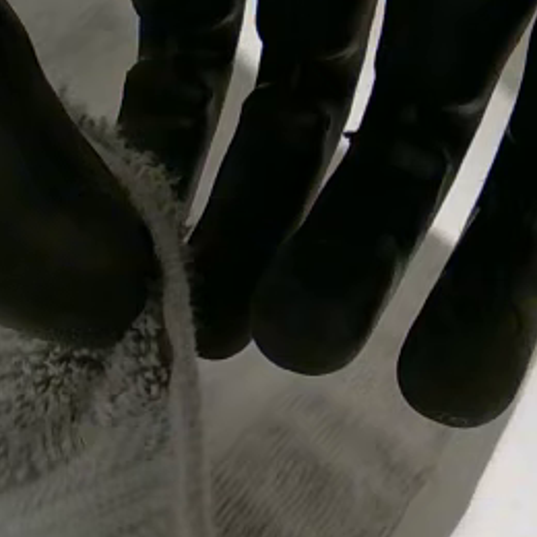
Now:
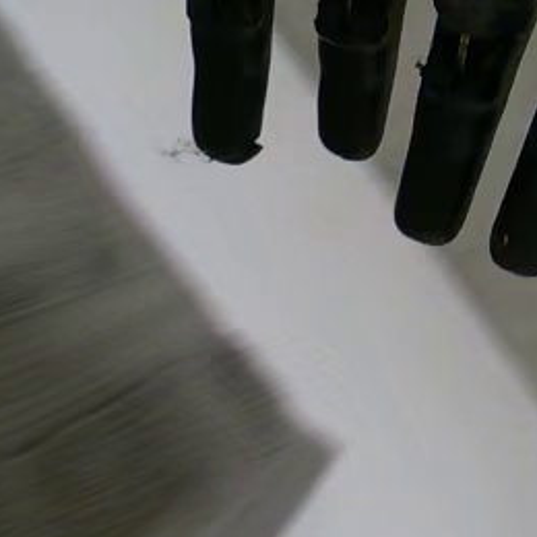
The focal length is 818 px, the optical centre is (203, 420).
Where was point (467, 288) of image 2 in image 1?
out of view
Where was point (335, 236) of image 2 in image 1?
out of view
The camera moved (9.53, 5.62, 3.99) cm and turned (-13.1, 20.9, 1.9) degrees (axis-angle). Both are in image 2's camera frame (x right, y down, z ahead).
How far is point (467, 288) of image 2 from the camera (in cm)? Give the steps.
In image 1: out of view, so can't triangulate
Estimated depth ~ 63.4 cm
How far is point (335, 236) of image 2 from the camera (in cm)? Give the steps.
In image 1: out of view, so can't triangulate
Estimated depth ~ 54.4 cm
